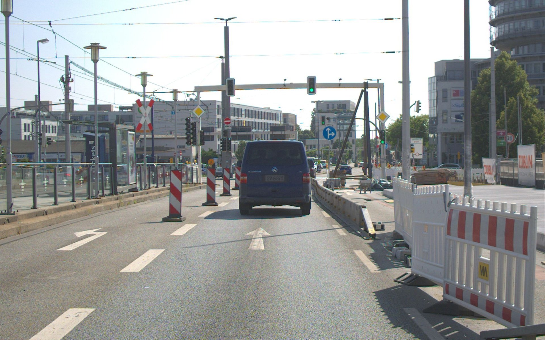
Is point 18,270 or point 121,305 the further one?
point 18,270

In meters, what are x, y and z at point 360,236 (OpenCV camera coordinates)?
(1.68, 1.31, 18.21)

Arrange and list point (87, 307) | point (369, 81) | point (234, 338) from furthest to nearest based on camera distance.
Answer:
point (369, 81), point (87, 307), point (234, 338)

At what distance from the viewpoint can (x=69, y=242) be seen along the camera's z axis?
16755 millimetres

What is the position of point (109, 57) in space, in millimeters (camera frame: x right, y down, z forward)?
(-4729, -3181, 28504)

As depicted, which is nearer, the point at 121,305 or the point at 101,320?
the point at 101,320

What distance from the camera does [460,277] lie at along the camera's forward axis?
355 inches

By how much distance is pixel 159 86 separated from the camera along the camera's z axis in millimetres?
37480

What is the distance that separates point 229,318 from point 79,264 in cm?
498

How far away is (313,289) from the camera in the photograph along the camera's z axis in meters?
11.1

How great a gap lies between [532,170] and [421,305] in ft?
112

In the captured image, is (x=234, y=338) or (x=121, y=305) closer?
(x=234, y=338)

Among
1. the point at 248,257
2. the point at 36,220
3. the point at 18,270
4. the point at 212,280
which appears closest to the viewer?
the point at 212,280

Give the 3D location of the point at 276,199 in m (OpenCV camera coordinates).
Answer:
(0.14, 0.81, 24.17)

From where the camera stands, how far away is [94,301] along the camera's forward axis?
987 cm

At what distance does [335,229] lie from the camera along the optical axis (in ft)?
65.5

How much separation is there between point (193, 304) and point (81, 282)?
2.16m

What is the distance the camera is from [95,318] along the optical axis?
29.6ft

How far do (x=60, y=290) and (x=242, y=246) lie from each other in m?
5.53

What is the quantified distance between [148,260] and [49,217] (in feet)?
25.1

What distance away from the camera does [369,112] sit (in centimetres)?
5611

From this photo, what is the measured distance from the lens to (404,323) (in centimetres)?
881

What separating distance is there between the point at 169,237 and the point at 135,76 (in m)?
20.3
